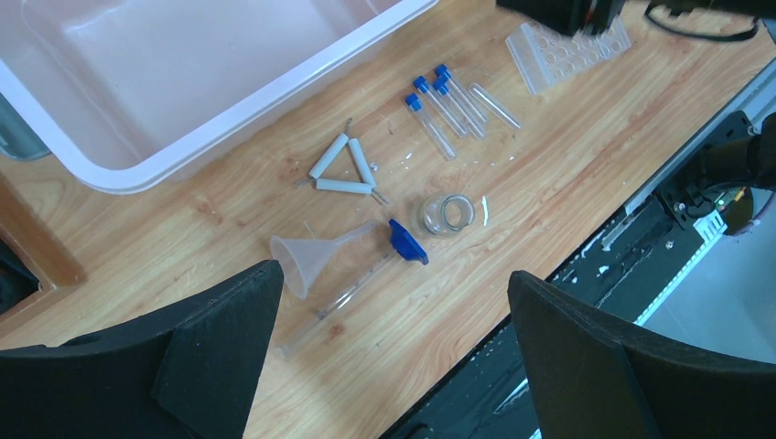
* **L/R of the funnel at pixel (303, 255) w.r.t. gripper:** Left.
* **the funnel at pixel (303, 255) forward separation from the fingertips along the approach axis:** 13 cm.
